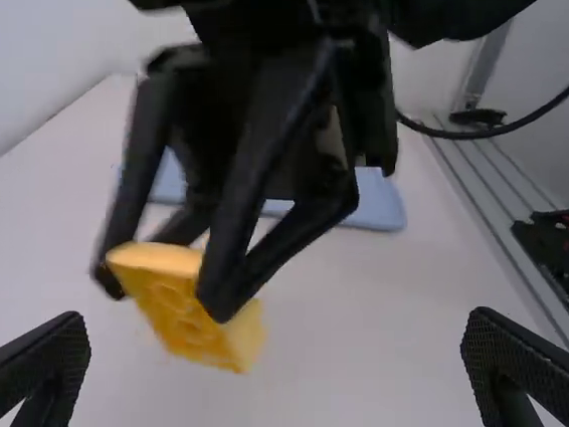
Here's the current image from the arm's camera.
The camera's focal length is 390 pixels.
Question: Hey, is the hand aimed at the block seen at x=191, y=311 to within about 10 mm?
Answer: no

Question: What's the z-distance of the block seen at x=191, y=311 from the camera in millimeters? Just the number.
Answer: 106

